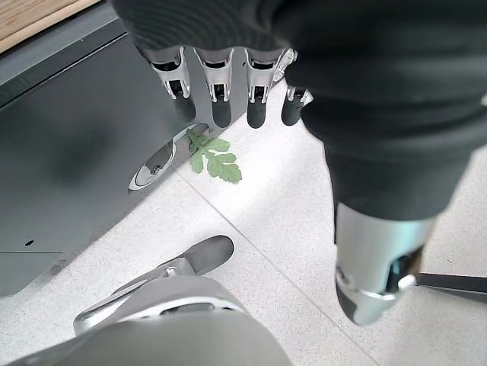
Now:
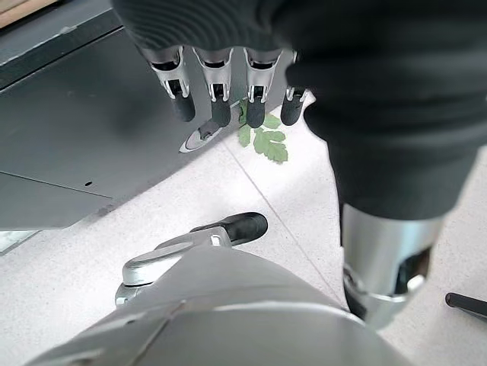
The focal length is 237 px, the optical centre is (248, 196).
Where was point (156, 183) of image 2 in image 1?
[111, 226]
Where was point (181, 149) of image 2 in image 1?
[131, 187]
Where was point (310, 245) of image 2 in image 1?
[278, 257]
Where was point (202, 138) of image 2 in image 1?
[153, 172]
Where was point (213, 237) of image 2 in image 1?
[169, 269]
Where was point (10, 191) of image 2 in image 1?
out of view
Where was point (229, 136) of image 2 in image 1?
[181, 165]
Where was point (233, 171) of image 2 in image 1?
[190, 199]
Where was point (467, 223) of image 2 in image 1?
hidden
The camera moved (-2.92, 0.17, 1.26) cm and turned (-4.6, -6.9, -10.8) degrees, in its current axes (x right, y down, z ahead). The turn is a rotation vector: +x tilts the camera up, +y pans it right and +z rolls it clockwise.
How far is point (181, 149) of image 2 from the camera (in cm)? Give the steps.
In image 1: (131, 187)
Lens distortion: small
Corrected for the turn = (131, 187) rotated by (4.6, 6.9, 10.8) degrees = (169, 150)
Parallax in x = 169 - 181 = -12 px
Pixels from centre = 169 - 248 = -79 px
Depth = (focal length × move right - pixels from centre × move ahead) / parallax = (237 × (-2.92) - (-79) × 1.26) / (-12) = (-692.04 - (-99.54)) / (-12) = -592.5 / (-12) = 49.4 cm
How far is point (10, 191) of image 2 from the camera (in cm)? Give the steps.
In image 1: out of view, so can't triangulate
Estimated depth ≈ 25.1 cm
